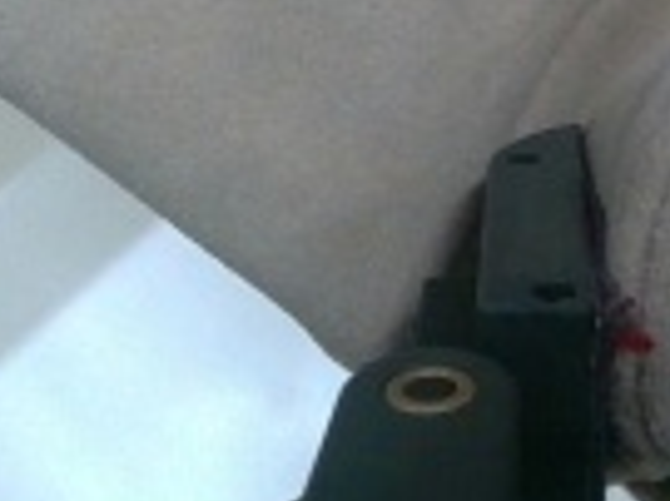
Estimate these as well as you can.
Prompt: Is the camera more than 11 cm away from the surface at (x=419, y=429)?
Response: nope

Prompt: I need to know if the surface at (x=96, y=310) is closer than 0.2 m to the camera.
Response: nope

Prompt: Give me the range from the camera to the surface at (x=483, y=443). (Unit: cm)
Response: about 6.7 cm

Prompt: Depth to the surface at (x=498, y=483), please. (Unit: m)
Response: about 0.064 m

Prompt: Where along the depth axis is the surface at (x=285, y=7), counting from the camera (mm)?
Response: about 126 mm

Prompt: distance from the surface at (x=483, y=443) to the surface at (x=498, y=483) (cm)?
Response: about 0.4 cm

